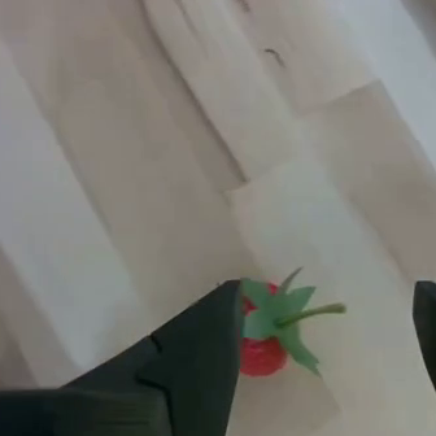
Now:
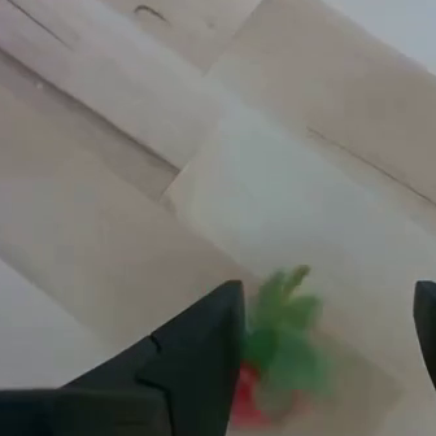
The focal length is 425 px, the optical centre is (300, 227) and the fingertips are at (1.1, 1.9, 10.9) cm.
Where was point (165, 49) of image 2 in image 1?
[274, 89]
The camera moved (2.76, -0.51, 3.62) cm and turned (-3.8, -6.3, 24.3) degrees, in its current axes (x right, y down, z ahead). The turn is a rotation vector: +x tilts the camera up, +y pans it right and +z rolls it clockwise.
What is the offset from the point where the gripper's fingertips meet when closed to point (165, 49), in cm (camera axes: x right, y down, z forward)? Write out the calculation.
In image 1: (274, 89)
Lens distortion: small
Corrected for the turn = (274, 89) rotated by (3.8, 6.3, -24.3) degrees = (258, 73)
Parallax in x = 258 - 165 = 93 px
Pixels from centre = 258 - 300 = -42 px
Depth = (focal length * move right - pixels from centre * move ahead) / parallax = (425 * 2.76 - (-42) * 3.62) / 93 = (1173 - (-152.04)) / 93 = 1325.04 / 93 = 14.2 cm
Right of the camera = (x - centre x) * depth / focal length = (165 - 300) * 14.2 / 425 = -4.5 cm
Down from the camera = (y - centre y) * depth / focal length = (49 - 227) * 14.2 / 425 = -5.9 cm
Offset = (right, down, depth) - fingertips = (-4.5, -5.9, 14.2) - (1.1, 1.9, 10.9) = (-5.6, -7.8, 3.3) cm
Between the fingers? no
